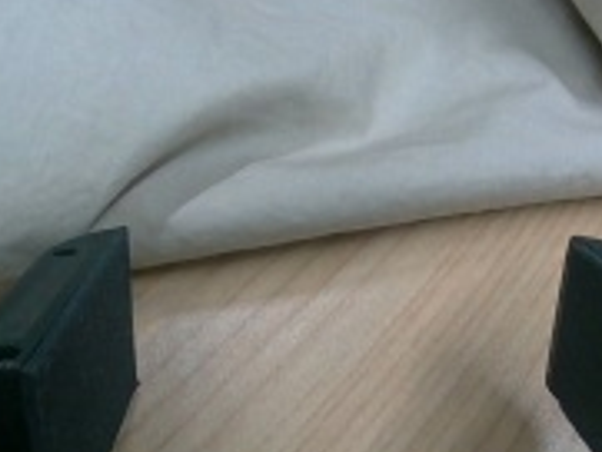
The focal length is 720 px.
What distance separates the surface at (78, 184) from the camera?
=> 9.6 centimeters
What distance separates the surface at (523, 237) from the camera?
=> 12.8 centimeters
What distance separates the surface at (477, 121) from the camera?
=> 13.1 centimeters
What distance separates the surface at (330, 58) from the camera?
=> 12.5 centimeters
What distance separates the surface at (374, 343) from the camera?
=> 11.4 centimeters
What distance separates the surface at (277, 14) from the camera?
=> 12.8 centimeters
